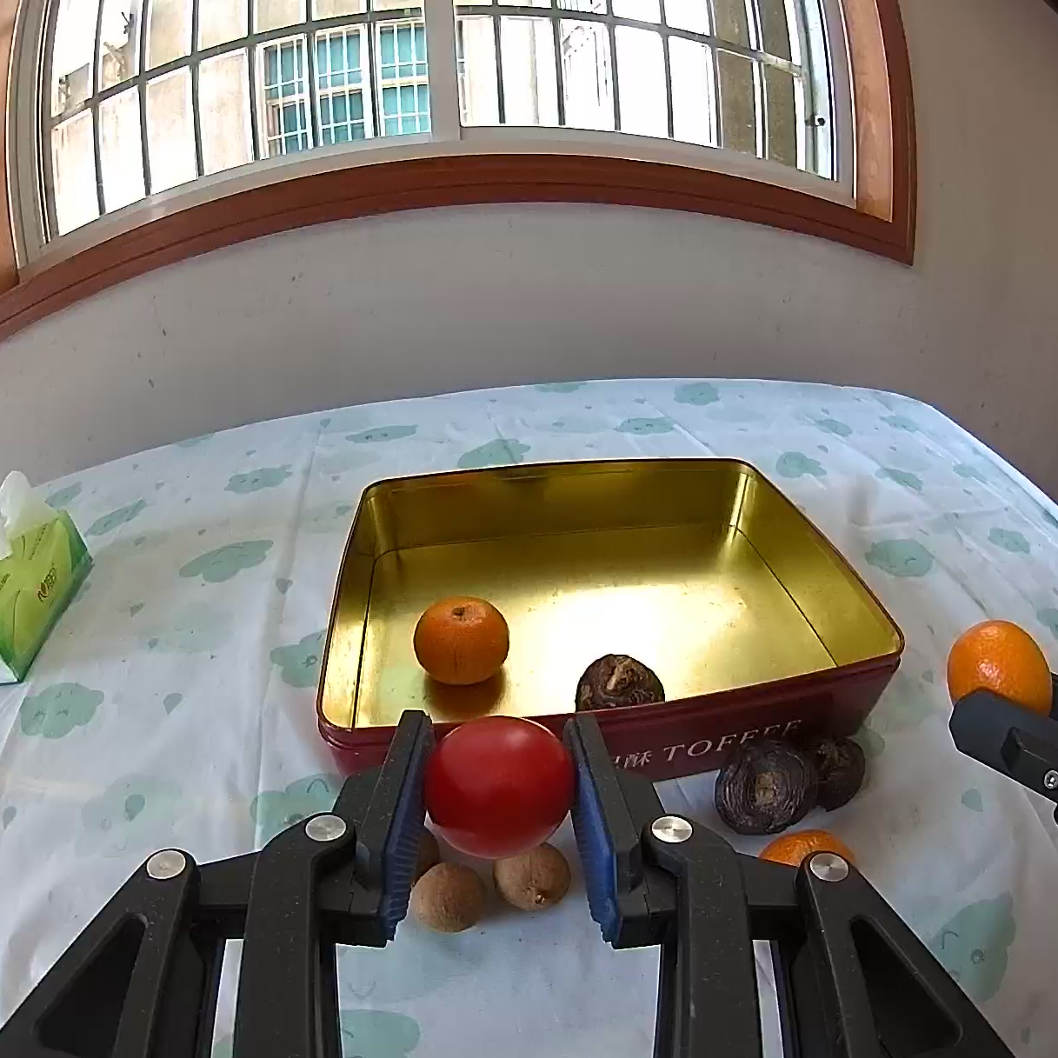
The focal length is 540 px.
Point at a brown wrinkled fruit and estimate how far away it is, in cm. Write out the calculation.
Location: (619, 682)
Edge pixels: (577, 685), (657, 676)
Span in pixels = sqrt((657 - 577)^2 + (685 - 676)^2) = 81 px
Actual span ≈ 3.3 cm
Distance = focal length * actual span / span in pixels = 540 * 3.3 / 81 = 22.0 cm
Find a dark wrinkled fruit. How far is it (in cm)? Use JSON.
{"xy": [764, 786], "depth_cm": 16.7}
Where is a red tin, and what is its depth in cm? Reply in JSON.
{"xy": [815, 713], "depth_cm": 18.3}
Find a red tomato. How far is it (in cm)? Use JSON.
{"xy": [497, 786], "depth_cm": 9.7}
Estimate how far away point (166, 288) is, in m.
0.515
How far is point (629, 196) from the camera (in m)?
0.536
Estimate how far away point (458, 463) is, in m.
0.428
